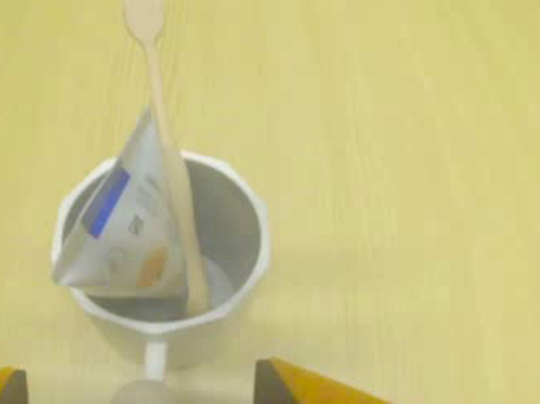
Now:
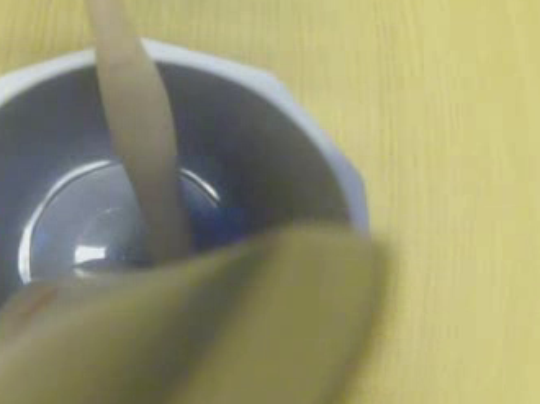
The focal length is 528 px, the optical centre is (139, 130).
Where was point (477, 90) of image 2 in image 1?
[413, 175]
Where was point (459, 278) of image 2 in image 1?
[412, 302]
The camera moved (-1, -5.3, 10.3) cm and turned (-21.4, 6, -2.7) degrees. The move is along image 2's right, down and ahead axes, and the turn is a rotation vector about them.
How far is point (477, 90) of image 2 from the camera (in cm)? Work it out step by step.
Same point in image 1: (413, 175)
Lens distortion: too large to triangulate
Depth ≈ 19.5 cm
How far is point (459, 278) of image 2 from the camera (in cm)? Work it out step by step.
Same point in image 1: (412, 302)
Lens distortion: too large to triangulate
Depth ≈ 17.1 cm
